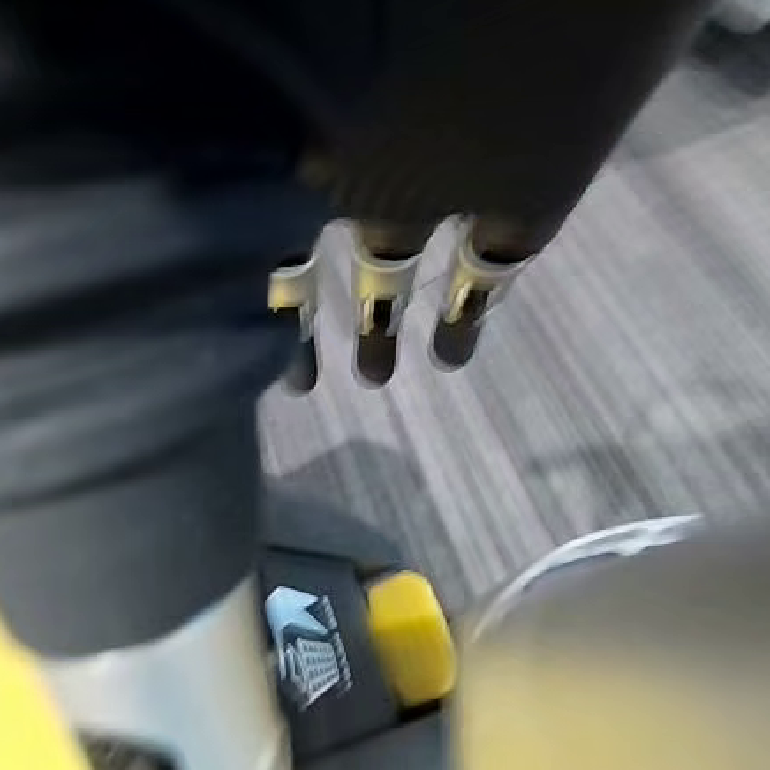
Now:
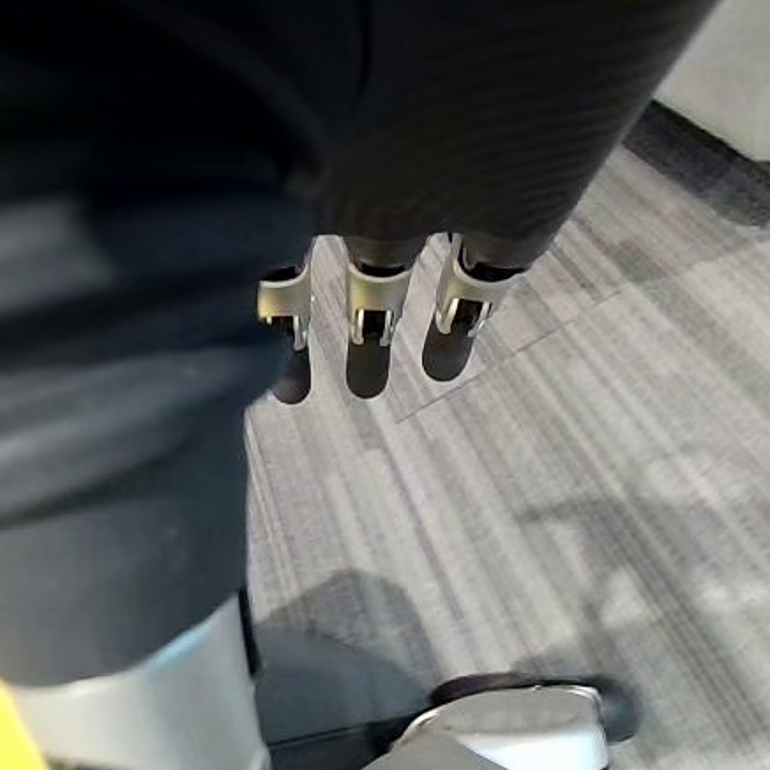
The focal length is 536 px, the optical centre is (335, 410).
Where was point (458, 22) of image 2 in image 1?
on the gripper
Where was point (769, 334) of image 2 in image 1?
[756, 210]
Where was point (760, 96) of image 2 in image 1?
out of view
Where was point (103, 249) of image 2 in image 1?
on the gripper
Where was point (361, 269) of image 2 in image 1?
on the gripper
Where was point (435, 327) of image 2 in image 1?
on the gripper
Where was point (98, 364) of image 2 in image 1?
on the gripper
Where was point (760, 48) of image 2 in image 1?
out of view
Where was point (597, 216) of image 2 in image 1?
hidden
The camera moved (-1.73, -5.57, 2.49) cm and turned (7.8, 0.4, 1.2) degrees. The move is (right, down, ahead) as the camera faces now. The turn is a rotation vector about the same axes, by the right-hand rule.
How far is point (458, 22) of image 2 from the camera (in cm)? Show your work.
In image 1: it moves with the camera, so can't triangulate
Depth by eye ~ 4.8 cm
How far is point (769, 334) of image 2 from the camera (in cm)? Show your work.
In image 1: (756, 210)
Lens distortion: small
Without the rotation = (756, 210) rotated by (-7.8, -0.4, -1.2) degrees = (730, 282)
Shift in y = 282 - 334 = -52 px
Pixels from centre = 282 - 410 = -128 px
Depth = (focal length * move down - pixels from centre * move ahead) / shift = (536 * (-5.57) - (-128) * 2.49) / (-52) = (-2985.52 - (-318.72)) / (-52) = -2666.8 / (-52) = 51.3 cm
